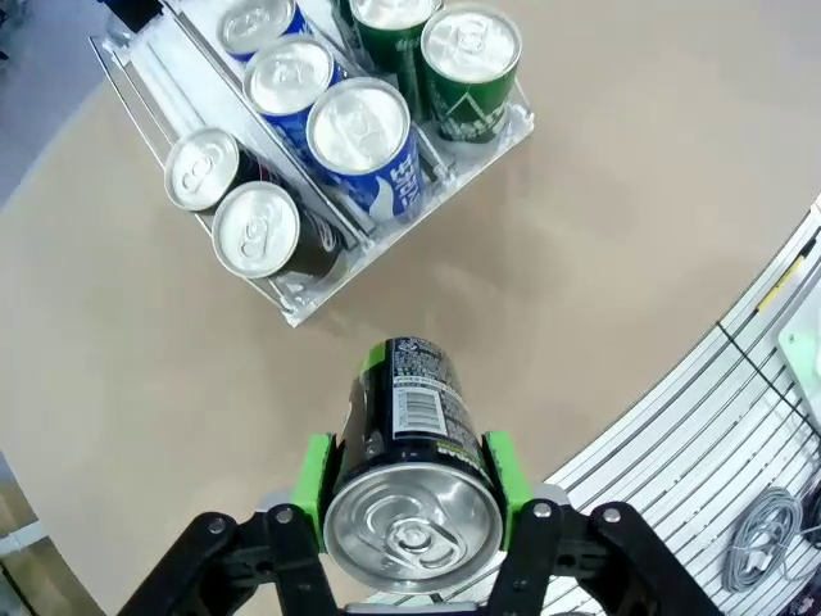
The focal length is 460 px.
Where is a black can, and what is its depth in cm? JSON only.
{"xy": [412, 449], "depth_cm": 11.6}
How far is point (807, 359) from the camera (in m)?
0.43
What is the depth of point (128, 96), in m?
0.38
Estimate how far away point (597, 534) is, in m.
0.09
